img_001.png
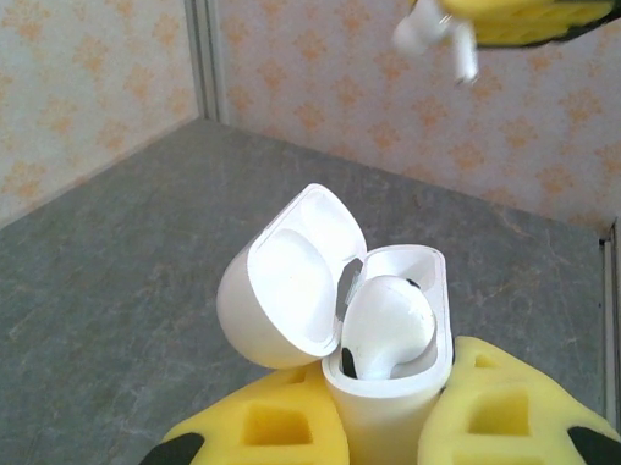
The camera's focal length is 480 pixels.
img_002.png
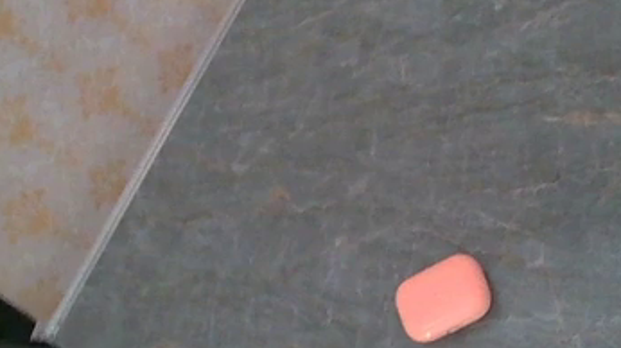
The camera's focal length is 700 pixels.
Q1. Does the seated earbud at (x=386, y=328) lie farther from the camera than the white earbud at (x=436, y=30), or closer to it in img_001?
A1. Closer

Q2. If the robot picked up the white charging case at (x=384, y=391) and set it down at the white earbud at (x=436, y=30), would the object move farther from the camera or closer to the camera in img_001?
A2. Farther

